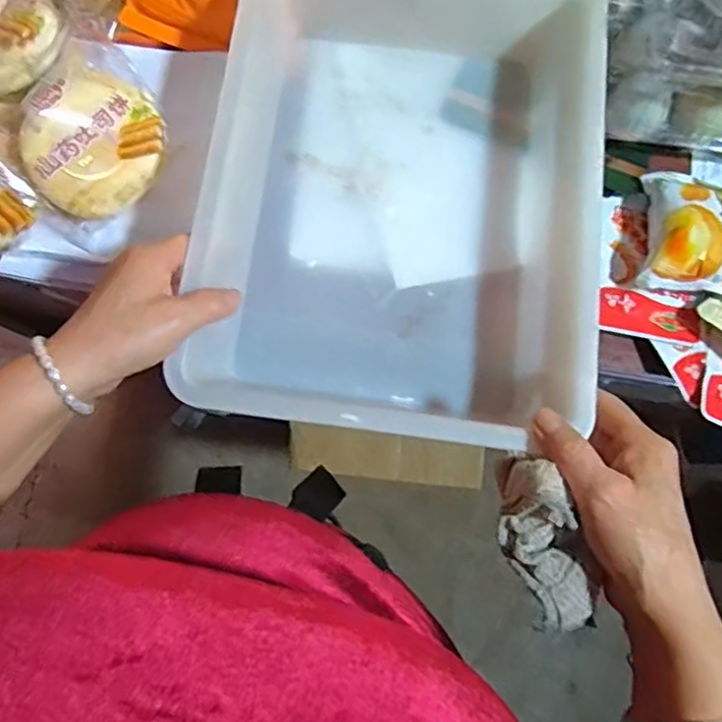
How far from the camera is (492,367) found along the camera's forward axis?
0.462m

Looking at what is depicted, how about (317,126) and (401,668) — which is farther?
(317,126)

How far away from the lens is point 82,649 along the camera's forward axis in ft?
0.659

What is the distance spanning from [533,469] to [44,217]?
1.234 feet

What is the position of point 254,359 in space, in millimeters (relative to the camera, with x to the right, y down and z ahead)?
(-77, -3, 441)

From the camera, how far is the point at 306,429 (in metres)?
0.797

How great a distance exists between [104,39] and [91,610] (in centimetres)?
44.8

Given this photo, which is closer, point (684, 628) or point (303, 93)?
point (684, 628)

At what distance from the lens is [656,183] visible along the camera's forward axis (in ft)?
1.566

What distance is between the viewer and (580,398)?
375mm

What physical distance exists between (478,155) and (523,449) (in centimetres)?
23.5

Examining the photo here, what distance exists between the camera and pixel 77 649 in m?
0.200

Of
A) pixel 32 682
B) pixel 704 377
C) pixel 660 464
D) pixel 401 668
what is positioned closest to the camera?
pixel 32 682

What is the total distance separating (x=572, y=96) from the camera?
43.0 centimetres

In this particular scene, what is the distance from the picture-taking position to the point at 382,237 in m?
0.460

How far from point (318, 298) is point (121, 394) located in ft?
3.031

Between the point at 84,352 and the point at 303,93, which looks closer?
the point at 84,352

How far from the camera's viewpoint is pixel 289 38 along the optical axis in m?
0.477

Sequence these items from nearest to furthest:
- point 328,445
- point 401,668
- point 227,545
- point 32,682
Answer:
point 32,682 → point 401,668 → point 227,545 → point 328,445

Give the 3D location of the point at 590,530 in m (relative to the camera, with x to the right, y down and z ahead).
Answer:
(0.115, 0.084, 0.339)

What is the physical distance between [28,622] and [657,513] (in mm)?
284

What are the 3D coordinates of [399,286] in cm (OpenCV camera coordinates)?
(2.6, -5.6, 45.2)

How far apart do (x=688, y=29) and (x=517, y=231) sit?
18.0 centimetres
